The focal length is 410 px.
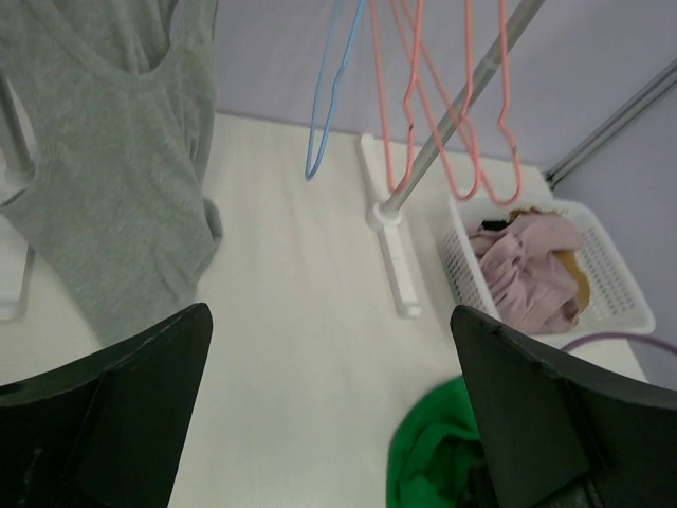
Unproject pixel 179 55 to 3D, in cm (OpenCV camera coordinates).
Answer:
(-16.1, -20.2, 40.9)

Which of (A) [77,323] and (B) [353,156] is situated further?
(B) [353,156]

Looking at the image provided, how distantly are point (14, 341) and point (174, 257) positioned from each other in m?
0.183

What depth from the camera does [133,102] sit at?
1.255 feet

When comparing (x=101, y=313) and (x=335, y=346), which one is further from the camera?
(x=335, y=346)

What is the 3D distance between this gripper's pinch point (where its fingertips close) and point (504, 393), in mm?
65

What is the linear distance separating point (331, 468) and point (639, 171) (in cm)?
85.7

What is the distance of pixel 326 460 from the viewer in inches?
19.11

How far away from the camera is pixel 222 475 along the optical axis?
0.440 m

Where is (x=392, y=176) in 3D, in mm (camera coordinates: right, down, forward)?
(101, -156, 791)

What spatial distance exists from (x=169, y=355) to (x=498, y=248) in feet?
1.842

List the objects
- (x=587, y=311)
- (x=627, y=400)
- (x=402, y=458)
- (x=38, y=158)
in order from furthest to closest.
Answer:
(x=587, y=311)
(x=402, y=458)
(x=38, y=158)
(x=627, y=400)

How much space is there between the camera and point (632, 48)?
2.426 feet

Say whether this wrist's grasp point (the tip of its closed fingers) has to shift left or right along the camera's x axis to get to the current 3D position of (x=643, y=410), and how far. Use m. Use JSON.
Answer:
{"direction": "right", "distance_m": 0.044}

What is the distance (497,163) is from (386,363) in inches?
23.59

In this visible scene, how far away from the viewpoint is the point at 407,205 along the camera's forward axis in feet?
2.507

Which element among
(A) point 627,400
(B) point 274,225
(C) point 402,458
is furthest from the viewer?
(B) point 274,225

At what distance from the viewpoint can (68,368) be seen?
0.086m

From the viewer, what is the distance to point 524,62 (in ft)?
2.387

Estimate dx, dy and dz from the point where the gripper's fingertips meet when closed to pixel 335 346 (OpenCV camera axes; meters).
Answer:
(-0.004, 0.102, 0.416)

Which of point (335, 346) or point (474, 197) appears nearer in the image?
point (335, 346)

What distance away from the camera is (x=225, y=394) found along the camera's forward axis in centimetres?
48.4

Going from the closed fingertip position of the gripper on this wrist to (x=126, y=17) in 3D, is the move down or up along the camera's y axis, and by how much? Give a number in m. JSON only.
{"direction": "up", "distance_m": 0.225}

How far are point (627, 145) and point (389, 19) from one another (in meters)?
0.618

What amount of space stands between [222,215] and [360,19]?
0.355 meters

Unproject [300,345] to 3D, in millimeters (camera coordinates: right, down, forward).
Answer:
(-52, 117, 549)

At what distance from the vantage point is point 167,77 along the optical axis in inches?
16.08
